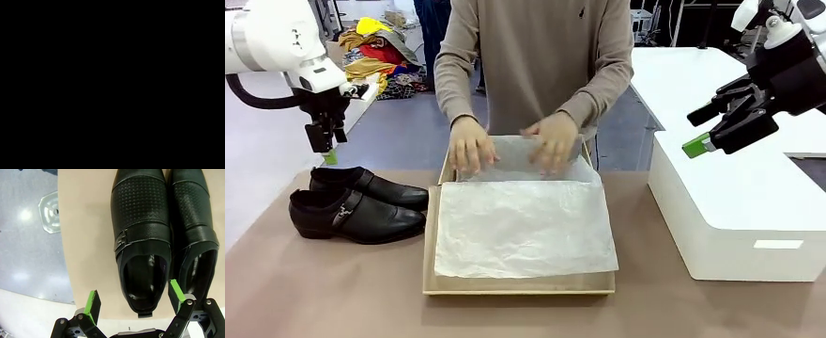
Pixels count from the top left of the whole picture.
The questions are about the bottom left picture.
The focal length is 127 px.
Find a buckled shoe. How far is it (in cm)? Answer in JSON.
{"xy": [140, 236], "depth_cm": 14.5}
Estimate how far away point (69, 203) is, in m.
0.211
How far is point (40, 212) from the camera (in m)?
0.706
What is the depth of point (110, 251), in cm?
24.1
